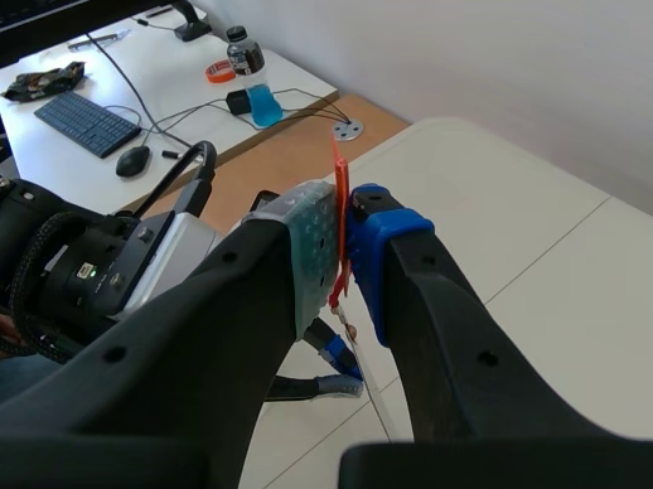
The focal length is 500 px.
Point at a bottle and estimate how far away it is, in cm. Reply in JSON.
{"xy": [246, 56], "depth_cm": 101.3}
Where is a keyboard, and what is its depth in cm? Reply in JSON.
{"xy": [80, 119], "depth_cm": 126.0}
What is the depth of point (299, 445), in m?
0.397
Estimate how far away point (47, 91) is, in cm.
139.7
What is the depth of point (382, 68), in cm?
103.6
